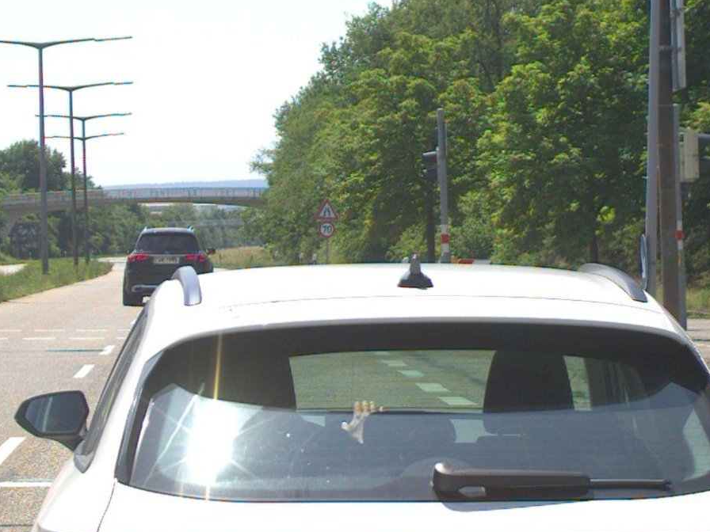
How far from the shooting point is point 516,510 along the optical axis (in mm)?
4876

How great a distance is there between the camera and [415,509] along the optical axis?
15.8ft

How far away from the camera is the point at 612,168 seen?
63.7m

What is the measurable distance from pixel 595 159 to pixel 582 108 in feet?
11.2

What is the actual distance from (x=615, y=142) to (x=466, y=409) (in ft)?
196

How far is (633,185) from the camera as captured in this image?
64.2 m

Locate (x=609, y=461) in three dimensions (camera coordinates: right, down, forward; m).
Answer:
(0.48, 0.36, 5.10)

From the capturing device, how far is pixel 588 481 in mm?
5078

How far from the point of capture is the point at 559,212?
65090mm

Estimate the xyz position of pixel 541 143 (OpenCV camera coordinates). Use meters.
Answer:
(4.42, -2.89, 64.54)

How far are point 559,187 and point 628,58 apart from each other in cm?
347

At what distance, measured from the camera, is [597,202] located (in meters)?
67.8

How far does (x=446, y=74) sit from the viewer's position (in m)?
73.3

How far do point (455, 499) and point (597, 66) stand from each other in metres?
60.4

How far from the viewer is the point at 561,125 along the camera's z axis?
213 feet

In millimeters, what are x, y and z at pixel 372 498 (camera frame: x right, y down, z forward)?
(31, 411, 4820)
